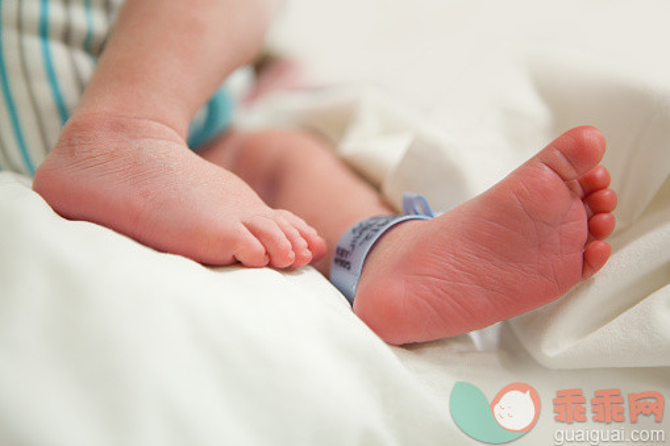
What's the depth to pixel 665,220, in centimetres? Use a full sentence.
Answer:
In camera coordinates, pixel 665,220 has a depth of 22.8 cm.
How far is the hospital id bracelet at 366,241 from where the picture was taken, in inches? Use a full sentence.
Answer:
Along the camera's viewing axis, the hospital id bracelet at 366,241 is 9.3 in out.
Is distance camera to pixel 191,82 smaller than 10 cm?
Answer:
no
